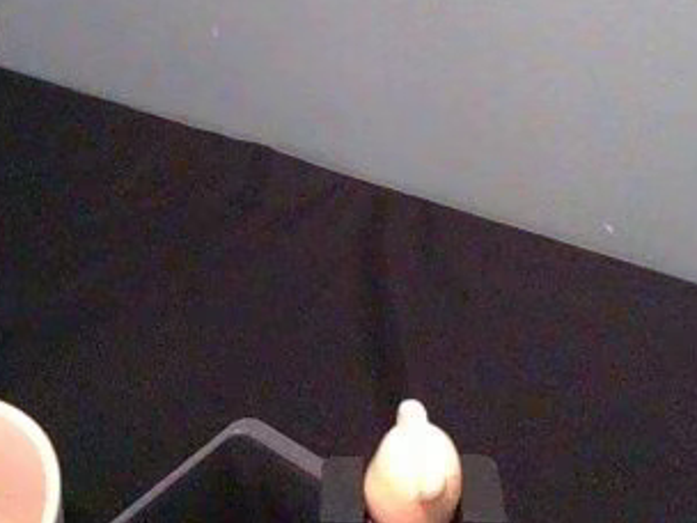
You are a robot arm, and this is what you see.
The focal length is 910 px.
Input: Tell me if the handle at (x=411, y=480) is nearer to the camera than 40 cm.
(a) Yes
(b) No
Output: a
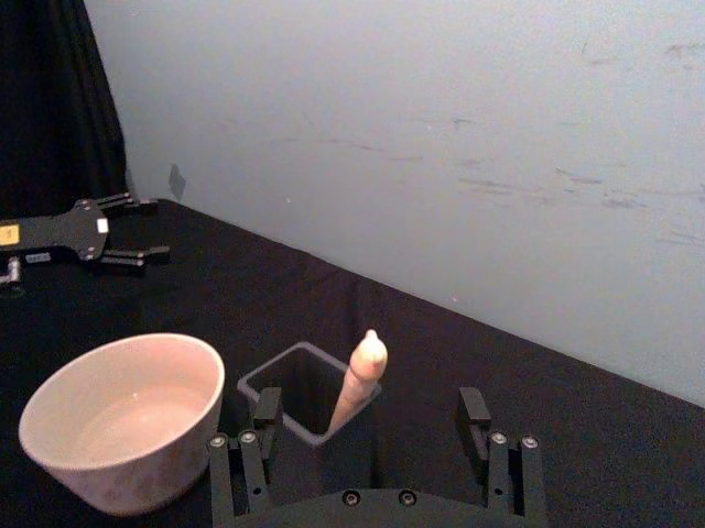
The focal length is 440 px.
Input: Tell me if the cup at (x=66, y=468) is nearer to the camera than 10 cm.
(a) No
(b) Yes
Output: a
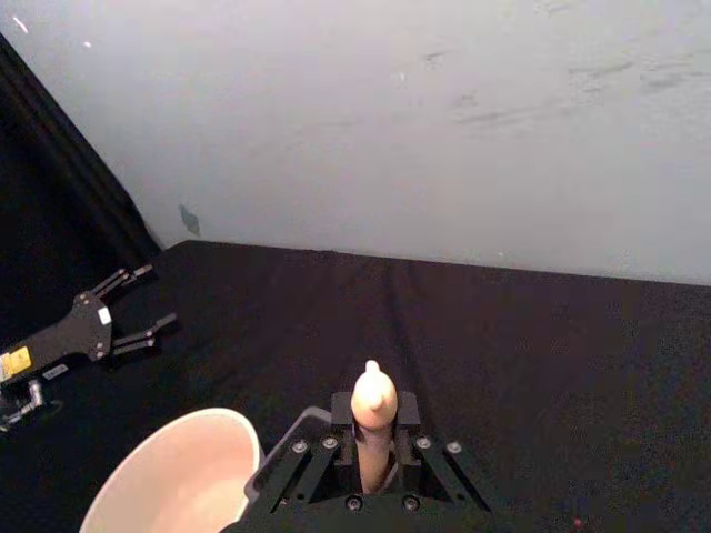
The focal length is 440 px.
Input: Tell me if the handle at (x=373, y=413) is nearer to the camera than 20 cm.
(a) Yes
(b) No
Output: a
